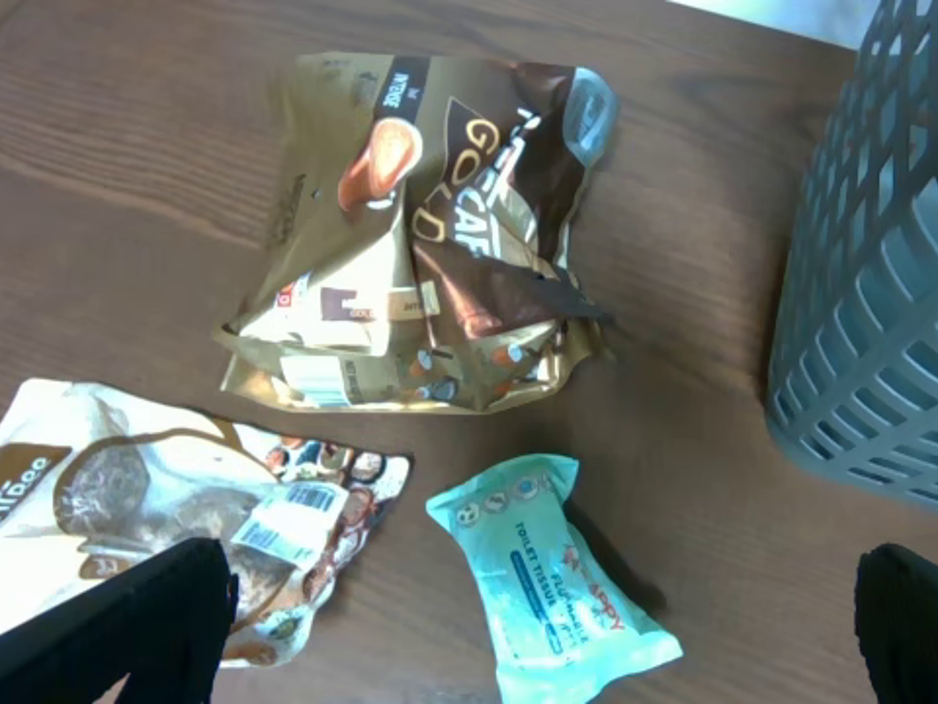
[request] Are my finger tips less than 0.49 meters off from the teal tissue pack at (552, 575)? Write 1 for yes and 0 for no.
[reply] 1
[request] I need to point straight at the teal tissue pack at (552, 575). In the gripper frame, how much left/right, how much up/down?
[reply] 0.003 meters right; 0.146 meters down
